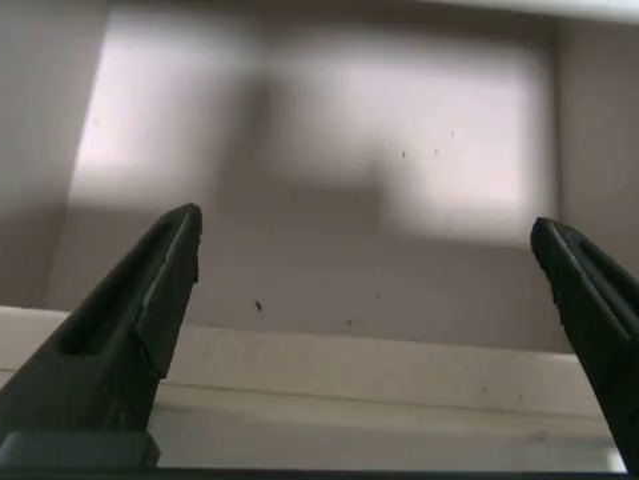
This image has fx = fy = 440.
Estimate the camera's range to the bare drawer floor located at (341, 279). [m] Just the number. 0.285
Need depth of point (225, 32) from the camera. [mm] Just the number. 323
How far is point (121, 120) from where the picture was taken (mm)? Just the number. 302
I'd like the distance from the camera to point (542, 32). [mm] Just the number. 321
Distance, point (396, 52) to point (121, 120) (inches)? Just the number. 8.0
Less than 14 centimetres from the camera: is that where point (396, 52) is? Nope
